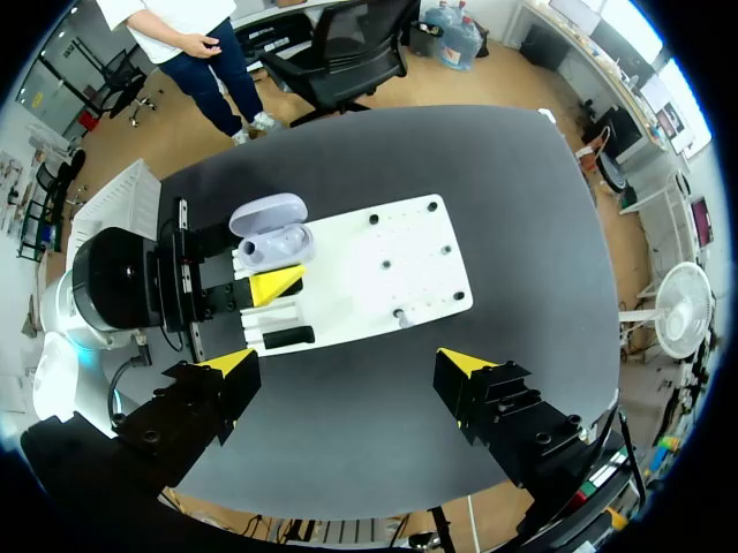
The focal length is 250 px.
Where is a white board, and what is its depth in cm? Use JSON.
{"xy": [352, 294], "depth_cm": 29.6}
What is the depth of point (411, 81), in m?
1.23
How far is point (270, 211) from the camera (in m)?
0.13
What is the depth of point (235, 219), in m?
0.13
